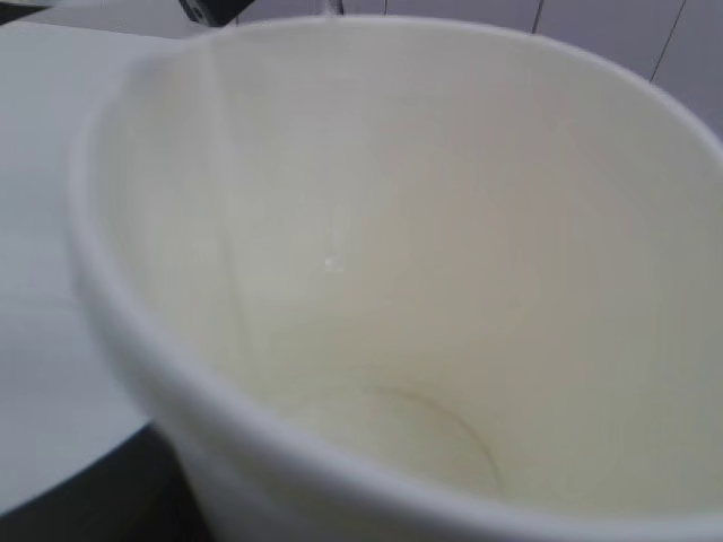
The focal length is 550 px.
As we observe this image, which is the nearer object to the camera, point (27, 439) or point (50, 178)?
point (27, 439)

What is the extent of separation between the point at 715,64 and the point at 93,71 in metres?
0.701

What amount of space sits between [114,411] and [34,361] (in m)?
0.055

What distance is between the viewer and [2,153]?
0.432 m

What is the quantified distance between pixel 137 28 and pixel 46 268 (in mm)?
431

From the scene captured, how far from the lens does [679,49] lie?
67.6 cm

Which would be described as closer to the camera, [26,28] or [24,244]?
[24,244]

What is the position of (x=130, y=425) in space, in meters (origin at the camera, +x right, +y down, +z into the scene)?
(-0.109, 0.081, 0.263)

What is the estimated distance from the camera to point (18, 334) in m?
0.298

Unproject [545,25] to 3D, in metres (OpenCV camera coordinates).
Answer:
(0.230, -0.285, 0.702)

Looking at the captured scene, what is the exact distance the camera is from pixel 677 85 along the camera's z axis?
2.287 ft

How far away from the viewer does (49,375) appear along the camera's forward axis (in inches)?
11.02

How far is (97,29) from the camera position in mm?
651

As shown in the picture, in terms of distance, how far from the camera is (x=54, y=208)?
0.386 m

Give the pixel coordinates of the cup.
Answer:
(452,283)

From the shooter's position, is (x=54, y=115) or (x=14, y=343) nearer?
(x=14, y=343)

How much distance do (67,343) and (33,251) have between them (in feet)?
0.287

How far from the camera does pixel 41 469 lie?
0.243 metres
